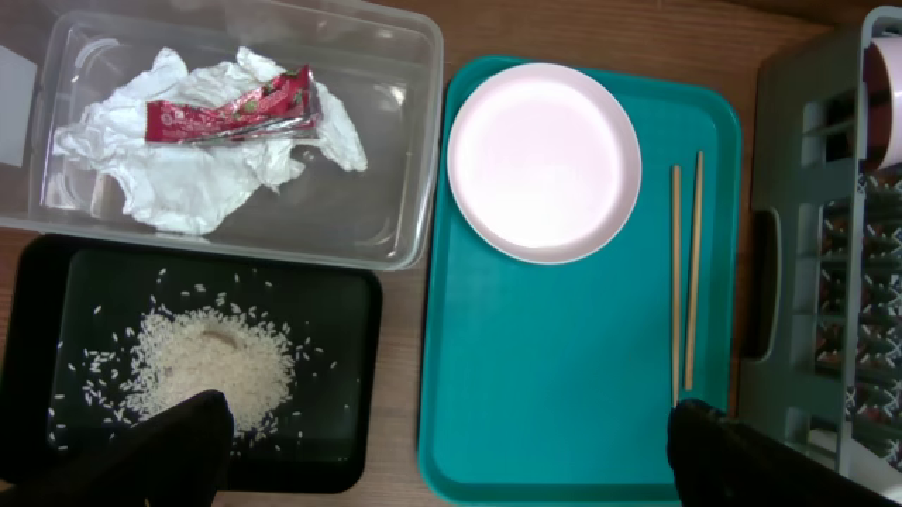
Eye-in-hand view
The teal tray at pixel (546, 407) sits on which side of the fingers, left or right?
Right.

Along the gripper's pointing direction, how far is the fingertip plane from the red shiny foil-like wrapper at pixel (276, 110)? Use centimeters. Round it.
Approx. 30 centimeters.

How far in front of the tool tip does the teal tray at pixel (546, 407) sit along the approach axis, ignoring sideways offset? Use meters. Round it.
Approx. 0.26 meters.

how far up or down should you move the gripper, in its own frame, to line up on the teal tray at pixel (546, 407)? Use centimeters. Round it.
25 centimeters down.

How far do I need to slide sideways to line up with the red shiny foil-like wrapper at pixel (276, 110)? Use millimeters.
141 millimeters to the left.

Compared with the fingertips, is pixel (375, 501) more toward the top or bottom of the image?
Bottom.

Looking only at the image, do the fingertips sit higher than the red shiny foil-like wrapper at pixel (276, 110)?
No.

